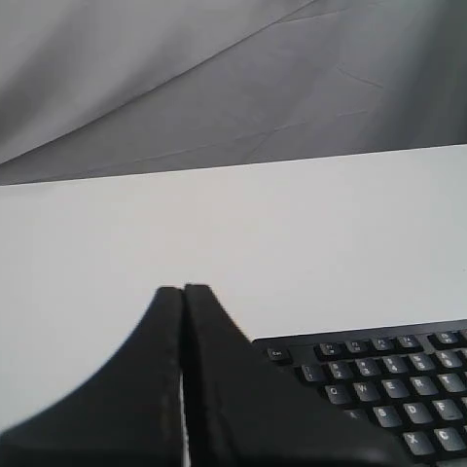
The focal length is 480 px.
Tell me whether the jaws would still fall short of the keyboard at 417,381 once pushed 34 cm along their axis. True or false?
false
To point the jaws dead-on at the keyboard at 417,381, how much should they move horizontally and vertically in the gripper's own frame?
15.4 cm right and 14.2 cm down, roughly.
